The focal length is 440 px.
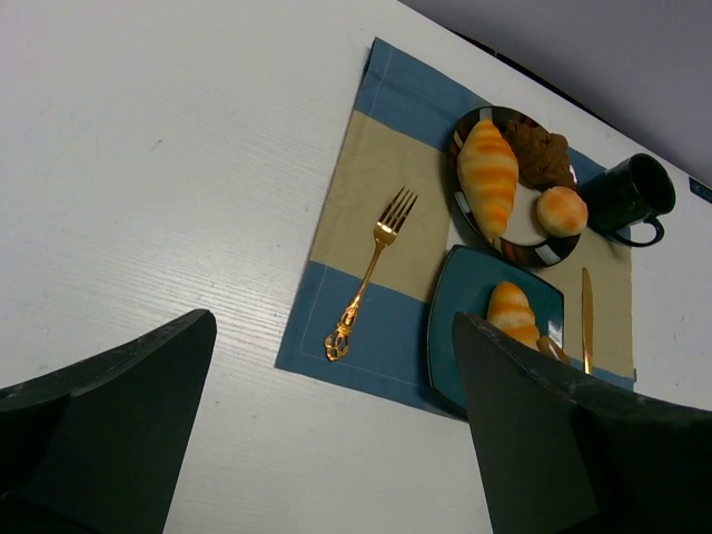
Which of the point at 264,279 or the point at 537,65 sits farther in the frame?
the point at 537,65

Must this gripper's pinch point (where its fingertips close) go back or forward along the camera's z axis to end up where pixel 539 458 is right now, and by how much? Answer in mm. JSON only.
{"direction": "back", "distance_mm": 66}

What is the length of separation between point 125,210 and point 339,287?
211mm

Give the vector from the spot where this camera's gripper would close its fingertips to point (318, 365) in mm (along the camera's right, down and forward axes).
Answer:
(-22, 73, 267)

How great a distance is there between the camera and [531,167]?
0.556 metres

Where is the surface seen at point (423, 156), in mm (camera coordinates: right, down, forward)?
(92, -140, 530)

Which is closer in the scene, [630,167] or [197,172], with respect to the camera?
[197,172]

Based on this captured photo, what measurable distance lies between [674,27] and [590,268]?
336 mm

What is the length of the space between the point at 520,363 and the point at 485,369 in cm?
2.0

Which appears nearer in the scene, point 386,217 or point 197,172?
point 197,172

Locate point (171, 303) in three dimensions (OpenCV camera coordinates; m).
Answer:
(-0.154, 0.028, 0.381)

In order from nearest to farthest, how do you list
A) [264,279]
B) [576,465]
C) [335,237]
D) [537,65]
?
[576,465] → [264,279] → [335,237] → [537,65]

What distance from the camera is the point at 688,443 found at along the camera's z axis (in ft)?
0.154

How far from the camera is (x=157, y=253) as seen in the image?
38.7 centimetres

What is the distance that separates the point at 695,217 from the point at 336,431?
2.452 feet

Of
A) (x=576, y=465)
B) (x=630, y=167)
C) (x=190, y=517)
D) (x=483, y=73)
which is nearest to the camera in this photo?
(x=576, y=465)

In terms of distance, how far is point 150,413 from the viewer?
0.345 feet

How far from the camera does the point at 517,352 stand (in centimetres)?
10.5

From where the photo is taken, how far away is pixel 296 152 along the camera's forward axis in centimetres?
46.9

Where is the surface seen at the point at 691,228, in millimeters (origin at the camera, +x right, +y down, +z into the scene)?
(586, -73, 735)

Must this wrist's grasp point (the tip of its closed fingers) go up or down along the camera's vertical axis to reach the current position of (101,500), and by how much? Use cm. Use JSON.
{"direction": "down", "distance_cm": 2.8}

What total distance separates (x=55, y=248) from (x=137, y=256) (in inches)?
2.46

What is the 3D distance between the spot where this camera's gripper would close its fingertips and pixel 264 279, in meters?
0.279

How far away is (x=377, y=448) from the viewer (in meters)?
0.418

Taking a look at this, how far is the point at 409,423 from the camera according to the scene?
438 mm

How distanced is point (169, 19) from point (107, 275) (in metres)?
0.282

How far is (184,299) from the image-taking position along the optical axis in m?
0.386
